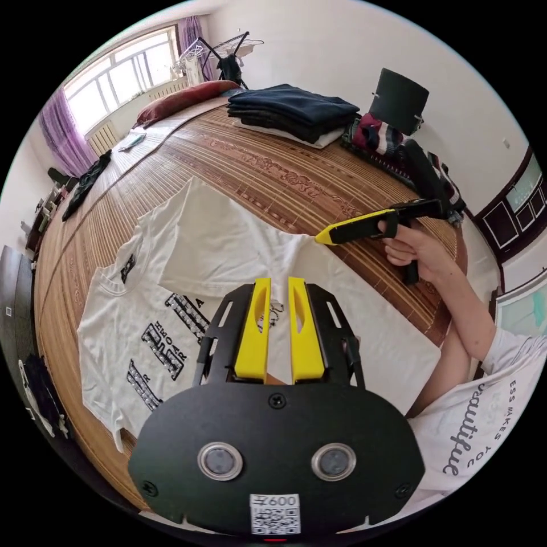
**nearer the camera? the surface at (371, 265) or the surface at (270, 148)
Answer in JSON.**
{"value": "surface at (371, 265)"}

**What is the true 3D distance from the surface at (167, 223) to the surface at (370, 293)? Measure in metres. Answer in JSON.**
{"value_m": 0.504}

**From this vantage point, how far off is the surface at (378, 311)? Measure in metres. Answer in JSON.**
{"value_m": 0.285}

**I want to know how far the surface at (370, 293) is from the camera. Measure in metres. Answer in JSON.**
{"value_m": 0.295}

